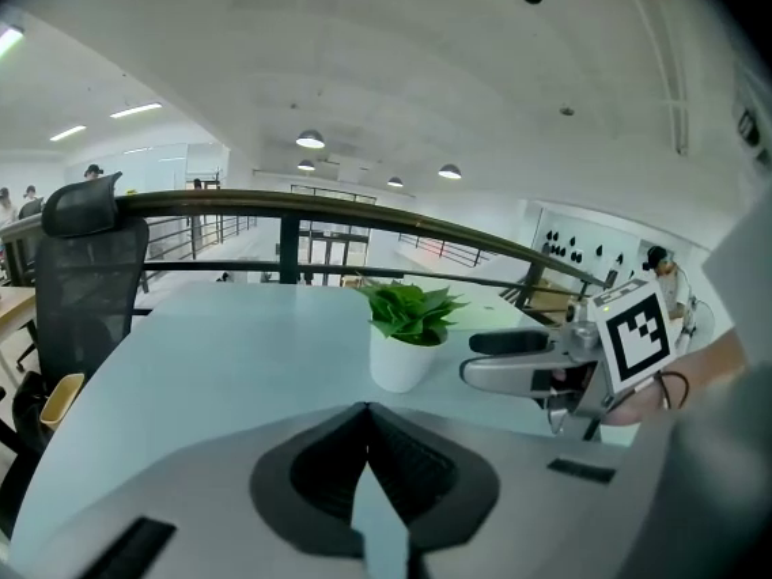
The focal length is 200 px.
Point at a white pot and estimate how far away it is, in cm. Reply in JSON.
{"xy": [404, 345], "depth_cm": 22.4}
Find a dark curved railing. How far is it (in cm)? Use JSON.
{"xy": [335, 204], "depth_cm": 59.0}
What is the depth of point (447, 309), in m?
0.242
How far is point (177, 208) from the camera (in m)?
0.450
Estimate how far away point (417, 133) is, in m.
4.005
